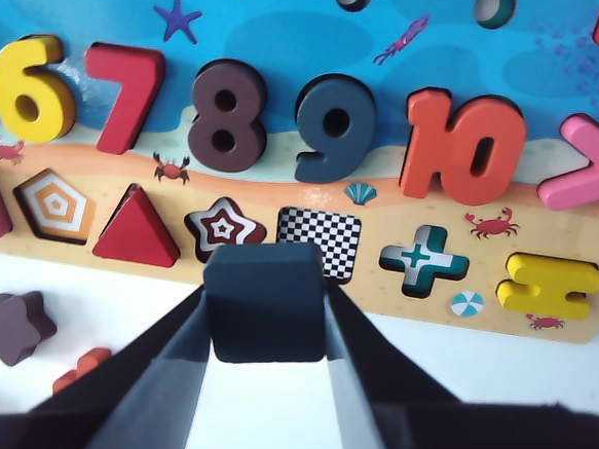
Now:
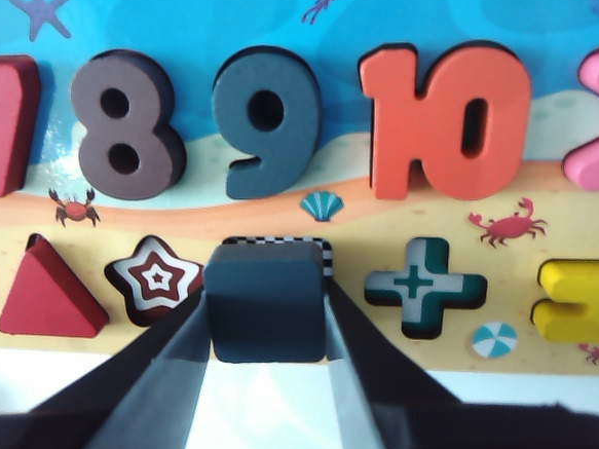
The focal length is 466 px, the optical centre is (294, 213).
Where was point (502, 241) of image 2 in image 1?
[486, 235]
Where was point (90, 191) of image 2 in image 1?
[186, 158]
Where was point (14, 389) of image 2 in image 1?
[91, 300]
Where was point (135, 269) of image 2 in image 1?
[206, 220]
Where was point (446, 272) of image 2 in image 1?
[441, 252]
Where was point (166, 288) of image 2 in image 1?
[227, 237]
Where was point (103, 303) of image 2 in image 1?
[178, 243]
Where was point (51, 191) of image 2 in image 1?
[155, 154]
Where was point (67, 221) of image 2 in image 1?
[163, 178]
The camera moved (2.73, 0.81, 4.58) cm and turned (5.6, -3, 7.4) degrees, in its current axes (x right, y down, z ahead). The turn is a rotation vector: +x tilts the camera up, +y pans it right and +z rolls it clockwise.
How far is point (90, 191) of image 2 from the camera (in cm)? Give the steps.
Match in image 1: (186, 158)
Lens distortion: small
Without the rotation = (186, 158) rotated by (-5.6, 3, -7.4) degrees = (209, 217)
Parallax in x = 209 - 90 = 119 px
Pixels from centre = 209 - 294 = -85 px
Depth = (focal length × move right - pixels from centre × move ahead) / parallax = (466 × 2.73 - (-85) × 4.58) / 119 = (1272.18 - (-389.3)) / 119 = 1661.48 / 119 = 14.0 cm
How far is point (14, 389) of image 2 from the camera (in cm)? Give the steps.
Match in image 1: (91, 300)
Lens distortion: small
Without the rotation = (91, 300) rotated by (-5.6, 3, -7.4) degrees = (130, 370)
Parallax in x = 130 - 14 = 116 px
Pixels from centre = 130 - 294 = -164 px
Depth = (focal length × move right - pixels from centre × move ahead) / parallax = (466 × 2.73 - (-164) × 4.58) / 116 = (1272.18 - (-751.12)) / 116 = 2023.3 / 116 = 17.4 cm
